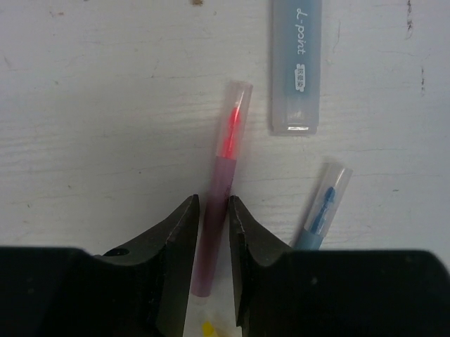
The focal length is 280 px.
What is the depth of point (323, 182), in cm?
15.1
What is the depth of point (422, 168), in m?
0.152
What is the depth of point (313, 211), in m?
0.152
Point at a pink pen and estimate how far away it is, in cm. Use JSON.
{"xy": [236, 104], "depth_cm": 14.6}
